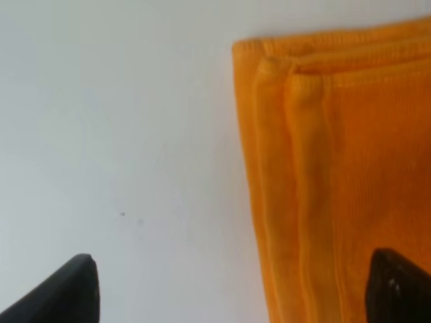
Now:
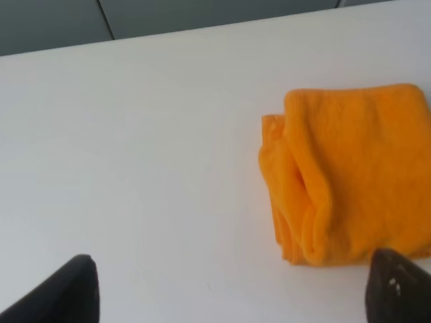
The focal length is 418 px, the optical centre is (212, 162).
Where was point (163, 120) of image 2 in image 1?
[4, 96]
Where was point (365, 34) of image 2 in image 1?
out of view
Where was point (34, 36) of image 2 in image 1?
out of view
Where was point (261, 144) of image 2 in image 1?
[237, 136]
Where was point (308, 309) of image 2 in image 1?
out of view
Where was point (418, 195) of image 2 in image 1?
out of view
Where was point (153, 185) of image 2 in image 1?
[4, 255]
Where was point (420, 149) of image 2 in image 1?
out of view
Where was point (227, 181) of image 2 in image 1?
[167, 229]
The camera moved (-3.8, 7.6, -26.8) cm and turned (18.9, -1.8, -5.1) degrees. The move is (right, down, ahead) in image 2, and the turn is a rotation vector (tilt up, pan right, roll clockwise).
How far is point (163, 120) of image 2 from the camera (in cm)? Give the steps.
In image 1: (4, 96)
Lens distortion: small
Corrected for the turn = (4, 96) rotated by (-18.9, 1.8, 5.1) degrees = (21, 217)
Disparity in x = 21 − 163 = -142 px
Pixels from centre = 21 − 212 = -191 px
Depth = (focal length × move right − pixels from centre × move ahead) / disparity = (418 × (-3.8) − (-191) × (-26.8)) / (-142) = (-1588.4 − 5118.8) / (-142) = -6707.2 / (-142) = 47.2 cm
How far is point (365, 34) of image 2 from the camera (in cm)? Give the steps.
In image 1: out of view, so can't triangulate
Depth by eye ≈ 50.8 cm
